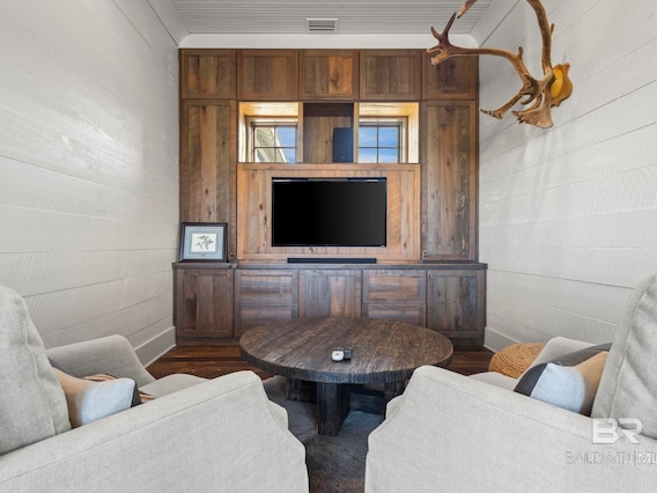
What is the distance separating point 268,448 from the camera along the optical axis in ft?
3.01

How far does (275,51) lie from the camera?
3.33 meters

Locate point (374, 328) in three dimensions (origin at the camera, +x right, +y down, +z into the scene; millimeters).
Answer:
(270, 479, 1998)

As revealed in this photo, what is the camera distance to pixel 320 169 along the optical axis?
3358mm

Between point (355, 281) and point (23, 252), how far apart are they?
2266 millimetres

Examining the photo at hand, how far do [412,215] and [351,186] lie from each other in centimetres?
67

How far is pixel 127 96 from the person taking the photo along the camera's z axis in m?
2.50

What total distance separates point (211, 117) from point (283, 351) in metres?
2.66

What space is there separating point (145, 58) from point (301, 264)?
82.0 inches

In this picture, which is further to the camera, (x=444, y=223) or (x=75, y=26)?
(x=444, y=223)

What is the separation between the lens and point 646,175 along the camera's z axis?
1511 millimetres

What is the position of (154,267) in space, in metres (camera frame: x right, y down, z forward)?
(-1.44, 0.18, 2.88)

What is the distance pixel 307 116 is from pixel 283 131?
0.96ft

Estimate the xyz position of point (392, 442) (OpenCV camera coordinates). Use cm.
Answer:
(19, 57, 99)

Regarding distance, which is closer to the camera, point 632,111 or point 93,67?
point 632,111

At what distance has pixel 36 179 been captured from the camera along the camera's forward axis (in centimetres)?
168

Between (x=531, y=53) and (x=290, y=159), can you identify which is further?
(x=290, y=159)

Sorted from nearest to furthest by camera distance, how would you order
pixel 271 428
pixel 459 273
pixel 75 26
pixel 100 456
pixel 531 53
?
pixel 100 456
pixel 271 428
pixel 75 26
pixel 531 53
pixel 459 273

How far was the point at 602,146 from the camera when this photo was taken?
1.76 metres

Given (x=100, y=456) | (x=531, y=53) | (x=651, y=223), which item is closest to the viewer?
(x=100, y=456)

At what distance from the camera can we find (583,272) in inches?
74.4

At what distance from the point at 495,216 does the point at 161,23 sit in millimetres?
3336

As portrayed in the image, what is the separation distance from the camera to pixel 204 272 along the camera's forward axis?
3211 mm
